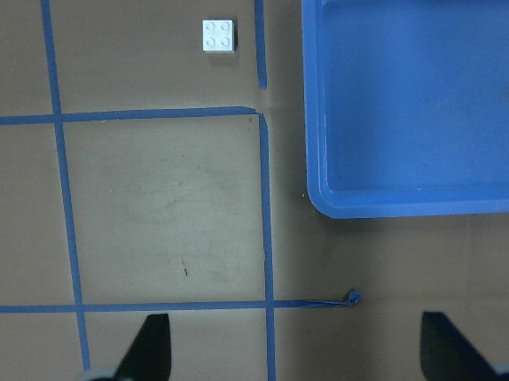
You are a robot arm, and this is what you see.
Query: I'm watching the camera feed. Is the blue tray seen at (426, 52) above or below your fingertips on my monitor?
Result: above
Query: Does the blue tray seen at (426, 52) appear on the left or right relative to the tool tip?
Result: right
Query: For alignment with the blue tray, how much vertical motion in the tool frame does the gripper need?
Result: 15.3 centimetres up
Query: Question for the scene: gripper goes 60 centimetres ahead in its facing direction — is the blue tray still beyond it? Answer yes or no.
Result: no
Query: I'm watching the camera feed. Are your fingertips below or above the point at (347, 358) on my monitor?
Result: above
